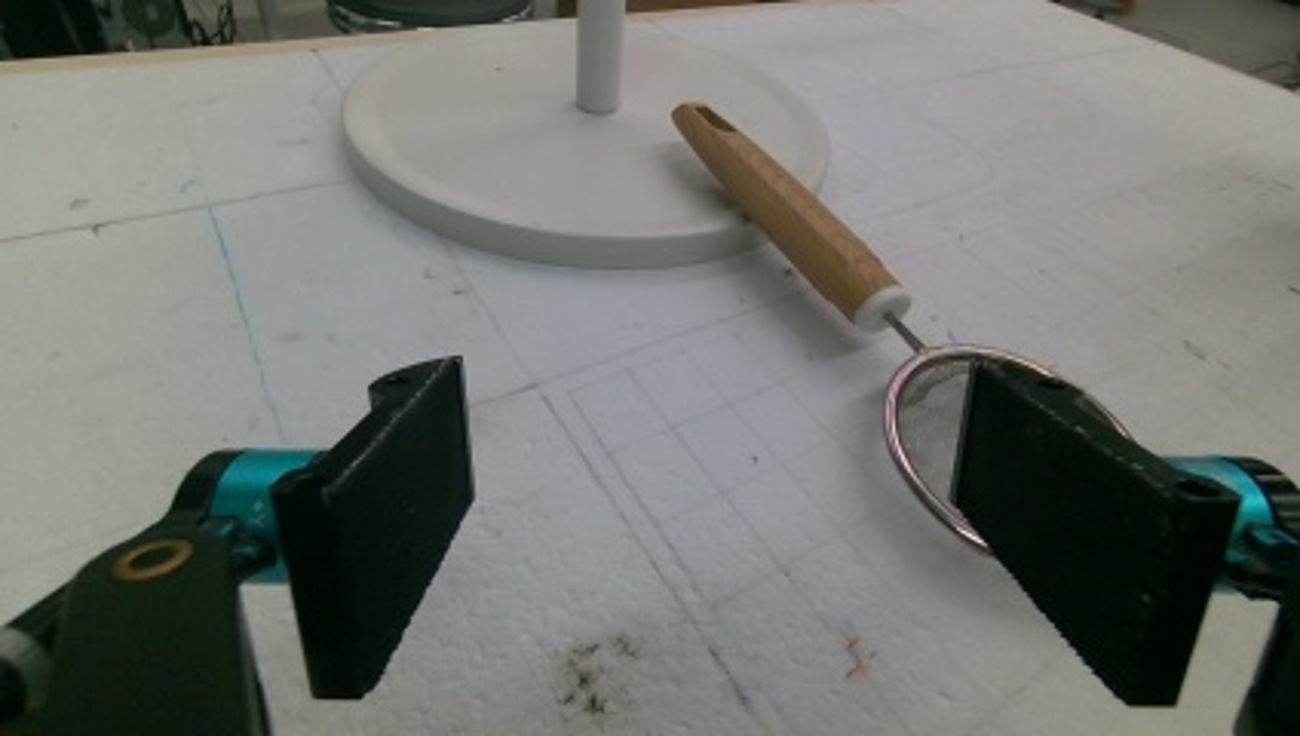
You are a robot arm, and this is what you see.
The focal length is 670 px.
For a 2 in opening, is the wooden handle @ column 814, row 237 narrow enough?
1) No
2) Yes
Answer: 2
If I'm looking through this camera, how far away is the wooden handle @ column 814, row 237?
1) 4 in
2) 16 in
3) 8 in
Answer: 3
